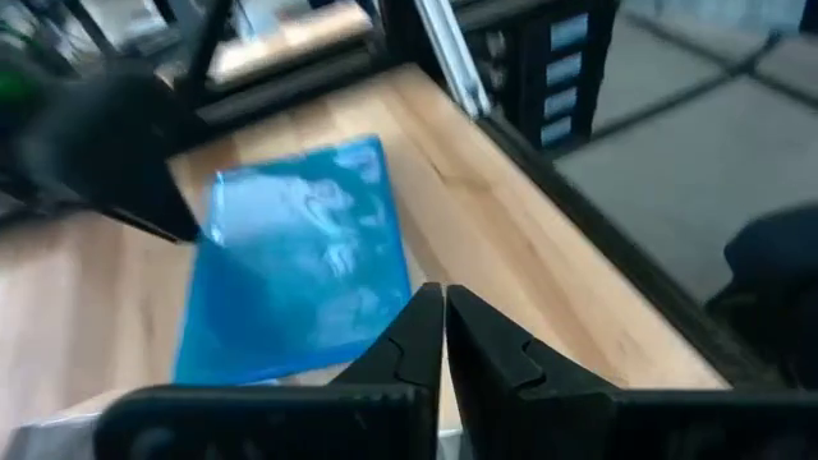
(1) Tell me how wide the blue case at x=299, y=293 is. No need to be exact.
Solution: around 14 centimetres
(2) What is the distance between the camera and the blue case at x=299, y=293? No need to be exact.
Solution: around 24 centimetres
